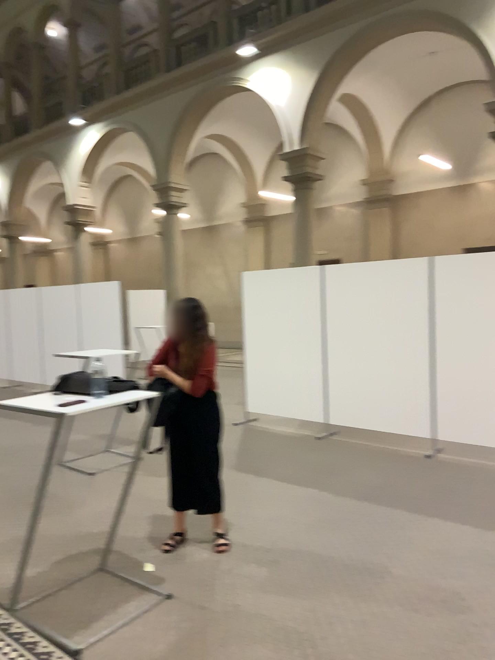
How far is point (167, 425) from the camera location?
337cm

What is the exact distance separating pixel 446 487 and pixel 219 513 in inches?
77.1

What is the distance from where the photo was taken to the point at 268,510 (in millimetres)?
4008

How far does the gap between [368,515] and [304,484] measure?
749 mm

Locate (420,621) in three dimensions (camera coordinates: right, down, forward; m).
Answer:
(0.83, 1.43, 2.63)

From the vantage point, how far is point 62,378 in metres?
3.02

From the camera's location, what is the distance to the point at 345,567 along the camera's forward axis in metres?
3.16

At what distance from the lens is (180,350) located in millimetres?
3396

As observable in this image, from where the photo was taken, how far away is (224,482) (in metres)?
4.62

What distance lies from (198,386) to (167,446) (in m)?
0.47

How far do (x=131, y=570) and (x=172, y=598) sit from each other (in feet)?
1.34

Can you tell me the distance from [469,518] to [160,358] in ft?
7.84

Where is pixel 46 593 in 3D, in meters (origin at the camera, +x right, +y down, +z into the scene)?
(-1.08, 1.45, 2.96)

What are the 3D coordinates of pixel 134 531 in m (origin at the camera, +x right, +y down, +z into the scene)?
(-0.76, 1.41, 3.73)

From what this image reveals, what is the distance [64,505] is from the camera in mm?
4195

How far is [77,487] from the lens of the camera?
459 centimetres

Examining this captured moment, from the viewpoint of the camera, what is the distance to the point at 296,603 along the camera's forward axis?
9.19ft
